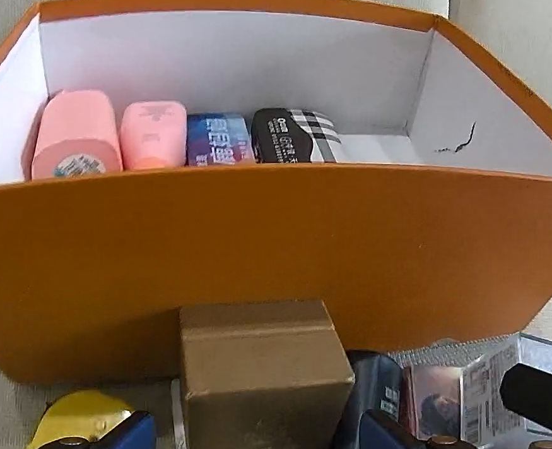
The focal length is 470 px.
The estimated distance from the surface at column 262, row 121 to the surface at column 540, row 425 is 26.9 cm.
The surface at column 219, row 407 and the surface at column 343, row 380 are 4.3 cm apart.
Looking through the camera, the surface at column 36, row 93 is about 27.4 cm away.
